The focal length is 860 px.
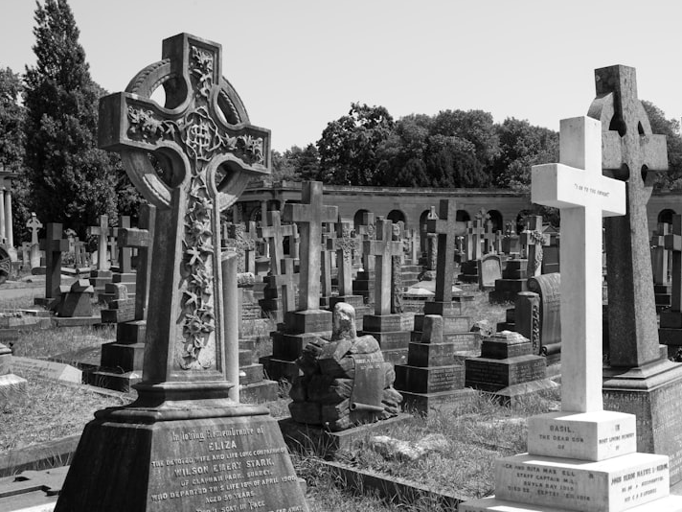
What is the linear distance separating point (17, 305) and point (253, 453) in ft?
55.4

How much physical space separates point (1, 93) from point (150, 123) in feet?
186

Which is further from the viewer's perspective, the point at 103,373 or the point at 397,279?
the point at 397,279

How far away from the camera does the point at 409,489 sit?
6.30 metres

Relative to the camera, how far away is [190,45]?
15.2 ft

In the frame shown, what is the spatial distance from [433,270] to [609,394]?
87.3 feet

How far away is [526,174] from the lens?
2797 inches

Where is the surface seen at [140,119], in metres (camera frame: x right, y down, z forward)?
(-1.02, -0.70, 4.35)

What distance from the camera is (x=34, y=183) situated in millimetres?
42151

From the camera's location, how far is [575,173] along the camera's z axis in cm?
481

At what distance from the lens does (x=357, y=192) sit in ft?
201

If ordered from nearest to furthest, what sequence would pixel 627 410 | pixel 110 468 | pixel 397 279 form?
pixel 110 468 < pixel 627 410 < pixel 397 279

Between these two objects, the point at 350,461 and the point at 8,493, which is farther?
the point at 350,461

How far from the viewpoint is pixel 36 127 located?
42.3 metres

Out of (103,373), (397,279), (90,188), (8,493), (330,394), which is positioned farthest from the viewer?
(90,188)

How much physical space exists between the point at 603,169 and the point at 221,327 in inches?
130

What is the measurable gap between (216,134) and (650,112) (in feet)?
244

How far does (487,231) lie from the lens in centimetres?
4024

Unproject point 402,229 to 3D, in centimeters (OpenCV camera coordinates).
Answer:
(265, -113, 3717)

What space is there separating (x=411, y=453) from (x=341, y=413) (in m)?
0.78

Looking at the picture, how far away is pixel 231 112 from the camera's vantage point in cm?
496

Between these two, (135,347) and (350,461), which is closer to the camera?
(350,461)

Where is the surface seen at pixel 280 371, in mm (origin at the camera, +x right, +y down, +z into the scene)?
(-823, 1559, 11596)
